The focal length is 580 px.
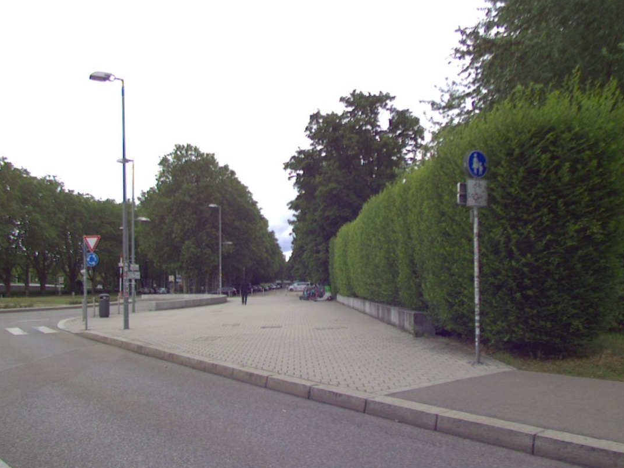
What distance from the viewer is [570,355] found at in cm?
898

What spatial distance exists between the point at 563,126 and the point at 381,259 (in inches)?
332

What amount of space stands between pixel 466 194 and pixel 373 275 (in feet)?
29.8

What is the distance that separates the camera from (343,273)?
2871 cm

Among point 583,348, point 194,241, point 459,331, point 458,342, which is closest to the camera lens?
point 583,348

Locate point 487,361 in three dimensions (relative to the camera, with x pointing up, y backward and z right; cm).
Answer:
(-180, -854, 255)

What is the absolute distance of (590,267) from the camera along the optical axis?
9.04 metres

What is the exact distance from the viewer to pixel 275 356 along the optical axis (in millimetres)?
9559

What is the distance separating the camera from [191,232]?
7898 centimetres

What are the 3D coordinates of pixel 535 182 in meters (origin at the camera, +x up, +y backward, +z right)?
(0.73, -8.95, 3.32)

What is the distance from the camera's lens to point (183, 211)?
77.3 m

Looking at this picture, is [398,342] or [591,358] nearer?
[591,358]

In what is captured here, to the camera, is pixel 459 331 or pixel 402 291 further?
pixel 402 291

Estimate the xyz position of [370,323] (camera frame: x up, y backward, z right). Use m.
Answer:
(-2.44, -16.45, 1.63)

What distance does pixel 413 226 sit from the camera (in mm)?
13827

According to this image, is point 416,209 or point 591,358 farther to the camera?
point 416,209

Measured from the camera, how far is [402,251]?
48.5 ft

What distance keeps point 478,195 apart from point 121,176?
13.4 meters

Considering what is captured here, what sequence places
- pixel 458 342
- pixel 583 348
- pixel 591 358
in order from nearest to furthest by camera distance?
1. pixel 591 358
2. pixel 583 348
3. pixel 458 342

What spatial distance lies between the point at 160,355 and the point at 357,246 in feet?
45.7

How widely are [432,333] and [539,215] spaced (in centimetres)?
459

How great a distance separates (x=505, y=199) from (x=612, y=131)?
1758 millimetres

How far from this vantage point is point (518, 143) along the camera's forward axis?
9.07 metres
